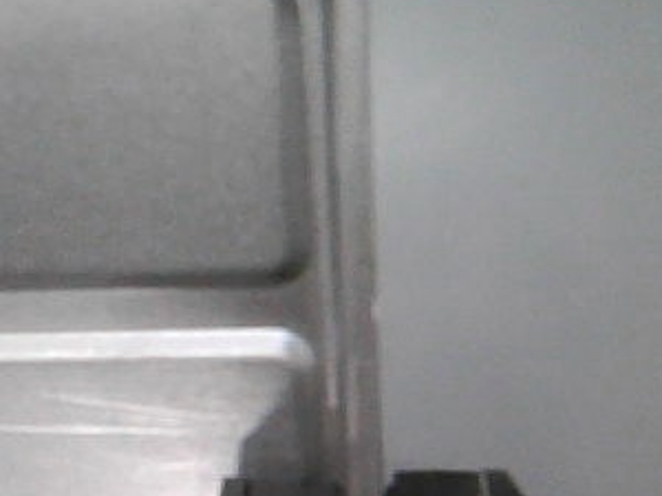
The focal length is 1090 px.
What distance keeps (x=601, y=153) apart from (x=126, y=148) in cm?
91.2

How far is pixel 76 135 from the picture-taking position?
0.13m

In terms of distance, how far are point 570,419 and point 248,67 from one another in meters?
1.04

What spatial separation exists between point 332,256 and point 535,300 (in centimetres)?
98.7

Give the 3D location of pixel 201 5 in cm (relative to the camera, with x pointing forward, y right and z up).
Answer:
(11.7, -1.4, 2.6)

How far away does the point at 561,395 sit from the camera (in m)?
1.10

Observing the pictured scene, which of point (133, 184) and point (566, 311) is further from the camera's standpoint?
point (566, 311)

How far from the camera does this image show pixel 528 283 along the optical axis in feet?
3.55

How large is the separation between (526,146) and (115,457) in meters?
0.93

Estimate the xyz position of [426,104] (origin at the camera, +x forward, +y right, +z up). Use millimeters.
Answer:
(1155, 102, 153)

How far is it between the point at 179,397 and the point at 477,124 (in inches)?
41.19

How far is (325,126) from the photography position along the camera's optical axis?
116 millimetres

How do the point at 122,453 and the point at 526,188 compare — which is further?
the point at 526,188

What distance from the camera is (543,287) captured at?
1.08 metres

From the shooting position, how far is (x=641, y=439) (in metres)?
1.06

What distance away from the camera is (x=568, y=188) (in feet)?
3.37

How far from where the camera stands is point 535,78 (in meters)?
1.08

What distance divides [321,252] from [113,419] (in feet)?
0.11

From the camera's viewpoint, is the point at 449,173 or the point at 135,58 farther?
the point at 449,173

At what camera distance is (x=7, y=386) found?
0.447 ft

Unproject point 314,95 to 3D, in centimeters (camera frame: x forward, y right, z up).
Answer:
(11.6, -0.2, 1.6)
